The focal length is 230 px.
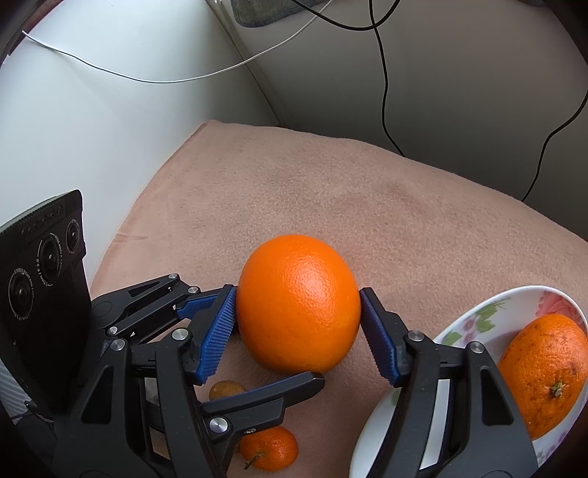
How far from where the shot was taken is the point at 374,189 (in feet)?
0.552

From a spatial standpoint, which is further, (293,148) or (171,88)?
(171,88)

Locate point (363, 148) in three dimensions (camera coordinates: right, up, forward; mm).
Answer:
(63, 78, 193)

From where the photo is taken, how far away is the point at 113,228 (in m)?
0.279

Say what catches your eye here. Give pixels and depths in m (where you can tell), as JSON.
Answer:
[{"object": "pink blanket", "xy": [331, 191], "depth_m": 0.181}, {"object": "big orange", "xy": [298, 308], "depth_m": 0.088}, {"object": "flowered white bowl", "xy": [474, 320], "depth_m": 0.081}, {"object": "white wall", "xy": [92, 129]}]

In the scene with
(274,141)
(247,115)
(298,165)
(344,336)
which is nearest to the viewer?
(344,336)

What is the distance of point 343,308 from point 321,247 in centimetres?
3.1

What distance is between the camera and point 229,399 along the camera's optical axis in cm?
6.7

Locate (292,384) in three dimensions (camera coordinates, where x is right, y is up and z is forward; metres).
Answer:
(-0.001, -0.060, 0.075)

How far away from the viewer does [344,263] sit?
0.361 feet

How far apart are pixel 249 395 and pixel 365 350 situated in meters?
0.081

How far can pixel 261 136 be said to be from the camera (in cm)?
25.5

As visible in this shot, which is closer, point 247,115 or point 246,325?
point 246,325

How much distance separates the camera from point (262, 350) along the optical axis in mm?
90

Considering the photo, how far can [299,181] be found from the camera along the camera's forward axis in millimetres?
199

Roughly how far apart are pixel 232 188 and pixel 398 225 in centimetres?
16.6

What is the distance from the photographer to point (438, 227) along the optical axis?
0.449 feet

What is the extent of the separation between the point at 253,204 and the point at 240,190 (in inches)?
1.13
